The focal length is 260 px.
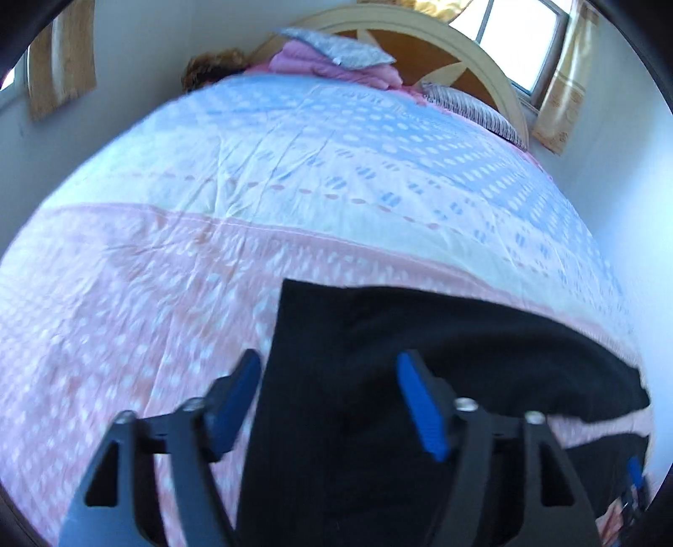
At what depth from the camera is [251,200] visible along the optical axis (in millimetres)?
266

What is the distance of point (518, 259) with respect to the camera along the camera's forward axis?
0.308 meters

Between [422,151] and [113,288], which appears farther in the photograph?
[422,151]

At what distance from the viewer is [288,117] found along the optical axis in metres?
0.438

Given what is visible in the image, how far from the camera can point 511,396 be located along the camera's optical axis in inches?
6.75

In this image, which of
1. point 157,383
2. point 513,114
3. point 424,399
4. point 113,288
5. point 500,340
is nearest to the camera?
point 424,399

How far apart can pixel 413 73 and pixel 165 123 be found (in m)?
1.431

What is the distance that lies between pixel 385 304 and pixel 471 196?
1.079ft

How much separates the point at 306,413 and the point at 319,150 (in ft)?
1.151

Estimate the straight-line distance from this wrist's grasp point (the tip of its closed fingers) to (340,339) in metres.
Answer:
0.047

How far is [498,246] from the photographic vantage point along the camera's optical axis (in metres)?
0.312

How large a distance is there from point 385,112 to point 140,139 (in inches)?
24.63

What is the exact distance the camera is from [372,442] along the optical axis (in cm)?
13.6

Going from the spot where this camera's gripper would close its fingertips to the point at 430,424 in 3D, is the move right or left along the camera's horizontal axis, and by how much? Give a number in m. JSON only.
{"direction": "right", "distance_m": 0.034}

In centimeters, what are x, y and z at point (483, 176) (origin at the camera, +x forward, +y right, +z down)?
(47.6, 35.8, -25.5)

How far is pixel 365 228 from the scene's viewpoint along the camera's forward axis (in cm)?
26.5

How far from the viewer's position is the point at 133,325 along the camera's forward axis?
15.8 centimetres

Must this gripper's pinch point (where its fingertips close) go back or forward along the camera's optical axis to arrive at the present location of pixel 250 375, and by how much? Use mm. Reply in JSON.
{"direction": "back", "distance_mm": 34}

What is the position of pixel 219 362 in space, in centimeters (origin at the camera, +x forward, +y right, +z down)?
(16.3, -7.6, 5.2)

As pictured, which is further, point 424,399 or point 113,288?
point 113,288

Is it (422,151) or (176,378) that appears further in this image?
(422,151)

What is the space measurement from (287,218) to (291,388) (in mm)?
172

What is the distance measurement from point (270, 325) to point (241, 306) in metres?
0.028

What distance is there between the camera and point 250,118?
0.414 meters

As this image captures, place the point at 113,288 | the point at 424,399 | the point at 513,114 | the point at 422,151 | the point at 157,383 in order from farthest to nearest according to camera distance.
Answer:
the point at 513,114 > the point at 422,151 > the point at 113,288 > the point at 157,383 > the point at 424,399

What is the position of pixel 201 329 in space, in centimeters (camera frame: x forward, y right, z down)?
(17.4, -9.4, 3.2)

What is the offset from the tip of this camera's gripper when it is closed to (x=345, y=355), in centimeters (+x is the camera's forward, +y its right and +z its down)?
(4.0, 1.2, 1.2)
